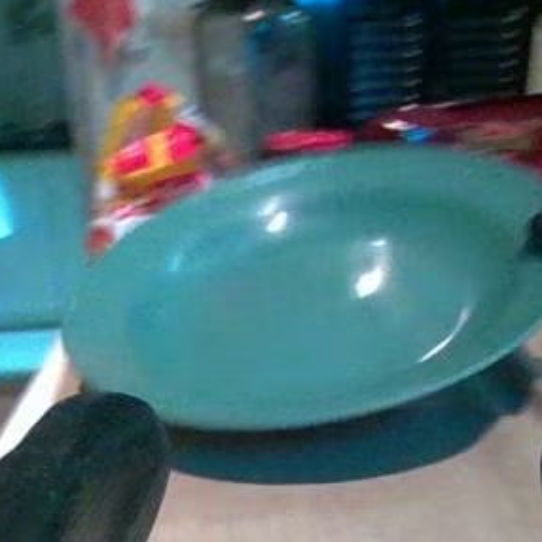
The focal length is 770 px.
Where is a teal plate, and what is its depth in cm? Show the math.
Position in the image: (330, 287)
Edges: (65, 340), (526, 247)
Apparent size = sqrt((526 - 65)^2 + (340 - 247)^2) = 470 px
Real size: about 20.1 cm
Depth = focal length * real size / apparent size = 770 * 20.1 / 470 = 32.9 cm
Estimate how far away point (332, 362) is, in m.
0.314
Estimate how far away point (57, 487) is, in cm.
7.3
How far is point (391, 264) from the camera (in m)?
0.360
